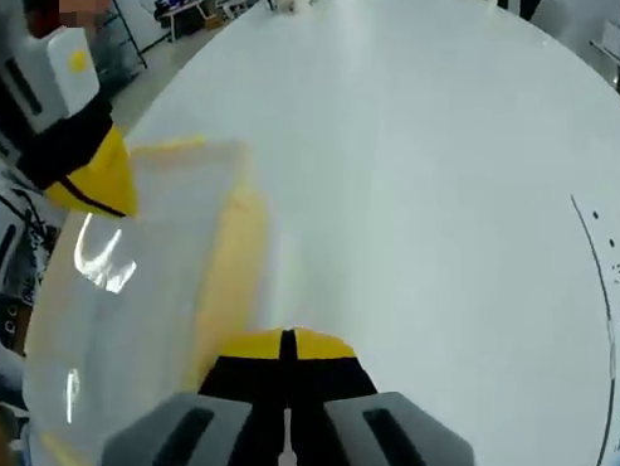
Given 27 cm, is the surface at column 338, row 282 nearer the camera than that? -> Yes.
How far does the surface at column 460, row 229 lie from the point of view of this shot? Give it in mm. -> Roughly 167 mm.
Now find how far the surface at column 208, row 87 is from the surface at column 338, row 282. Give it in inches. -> approx 14.7 in
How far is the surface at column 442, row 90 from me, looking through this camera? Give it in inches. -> Looks like 10.2 in.
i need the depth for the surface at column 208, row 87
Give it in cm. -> I'd say 35.7 cm.
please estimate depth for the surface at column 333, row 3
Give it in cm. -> The depth is 62.4 cm.
